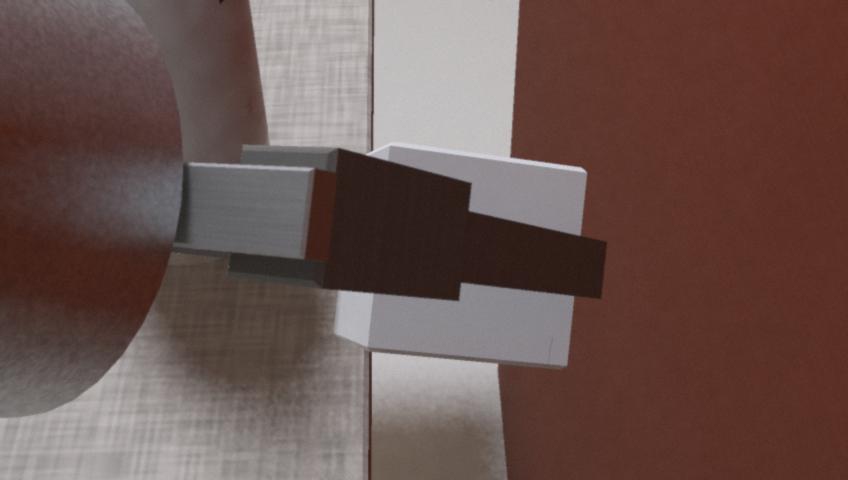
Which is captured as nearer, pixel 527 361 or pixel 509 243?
pixel 509 243

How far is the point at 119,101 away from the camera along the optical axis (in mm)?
153

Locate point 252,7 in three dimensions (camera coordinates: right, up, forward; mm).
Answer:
(-94, 128, 619)

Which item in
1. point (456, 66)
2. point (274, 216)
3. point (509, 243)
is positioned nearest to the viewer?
point (274, 216)

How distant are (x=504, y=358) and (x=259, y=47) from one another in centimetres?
36.6

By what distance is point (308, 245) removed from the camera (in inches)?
5.91

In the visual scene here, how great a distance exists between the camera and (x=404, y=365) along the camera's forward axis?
4.284ft

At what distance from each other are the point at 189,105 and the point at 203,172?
0.275m

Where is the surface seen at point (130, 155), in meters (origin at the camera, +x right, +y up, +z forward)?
(-0.040, 0.011, 0.153)

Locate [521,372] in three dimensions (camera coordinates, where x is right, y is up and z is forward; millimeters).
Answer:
(87, -118, 1006)

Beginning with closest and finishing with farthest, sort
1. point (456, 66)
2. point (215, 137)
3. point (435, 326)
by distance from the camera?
point (435, 326), point (215, 137), point (456, 66)

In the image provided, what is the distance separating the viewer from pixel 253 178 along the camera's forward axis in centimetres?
15.5

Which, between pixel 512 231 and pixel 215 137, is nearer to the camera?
pixel 512 231

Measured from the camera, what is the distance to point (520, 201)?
0.882 ft

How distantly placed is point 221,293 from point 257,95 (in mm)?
85

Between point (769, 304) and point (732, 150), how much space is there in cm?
5.3

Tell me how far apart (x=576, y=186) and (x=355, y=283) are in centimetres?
12.1

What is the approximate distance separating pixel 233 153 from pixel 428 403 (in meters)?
0.846

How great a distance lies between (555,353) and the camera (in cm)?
27.1

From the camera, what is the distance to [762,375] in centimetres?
30.7

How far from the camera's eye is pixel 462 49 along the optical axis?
5.666ft

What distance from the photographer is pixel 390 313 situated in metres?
0.261
